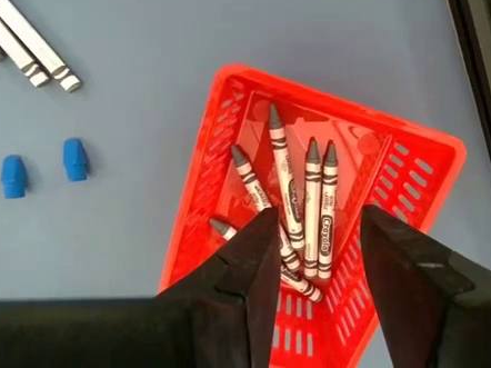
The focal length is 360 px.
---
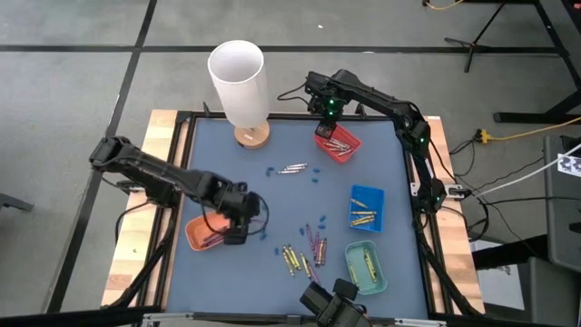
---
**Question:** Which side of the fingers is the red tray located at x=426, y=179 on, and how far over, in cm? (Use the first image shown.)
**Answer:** 5.6 right

